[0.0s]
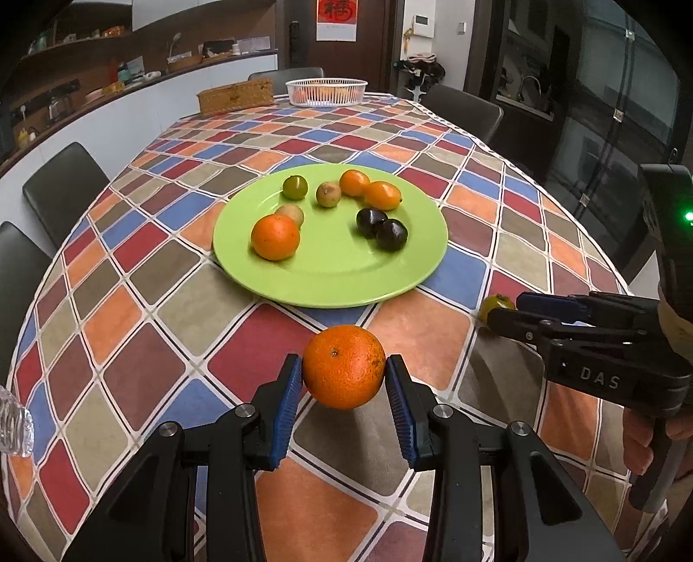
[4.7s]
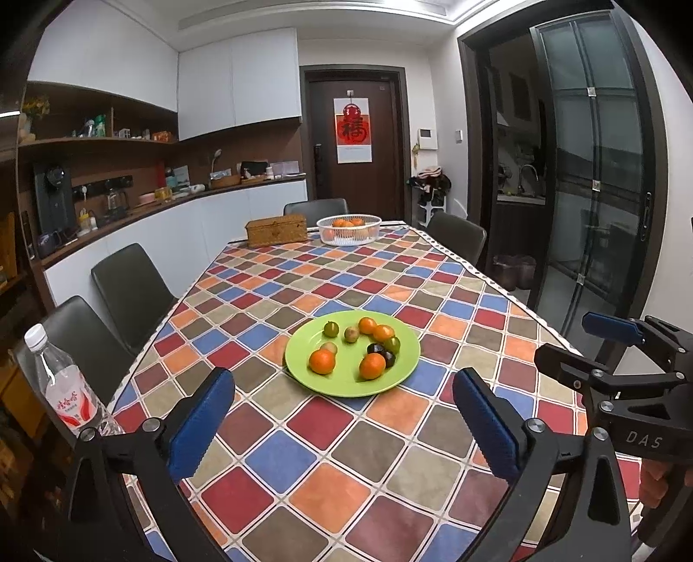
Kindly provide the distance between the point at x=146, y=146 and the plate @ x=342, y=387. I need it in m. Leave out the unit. 2.148
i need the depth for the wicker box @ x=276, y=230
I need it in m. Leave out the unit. 1.042
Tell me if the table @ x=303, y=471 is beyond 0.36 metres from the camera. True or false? false
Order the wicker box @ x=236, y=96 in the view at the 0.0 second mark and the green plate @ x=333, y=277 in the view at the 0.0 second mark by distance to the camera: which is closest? green plate
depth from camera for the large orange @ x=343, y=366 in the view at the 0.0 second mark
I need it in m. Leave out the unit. 0.107
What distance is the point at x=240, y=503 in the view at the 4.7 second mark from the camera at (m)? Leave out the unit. 0.209
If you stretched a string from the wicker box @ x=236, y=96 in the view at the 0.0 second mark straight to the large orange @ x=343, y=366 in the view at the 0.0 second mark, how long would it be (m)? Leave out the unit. 0.912
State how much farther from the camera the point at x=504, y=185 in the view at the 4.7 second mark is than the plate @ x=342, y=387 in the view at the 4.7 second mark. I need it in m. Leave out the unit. 1.750
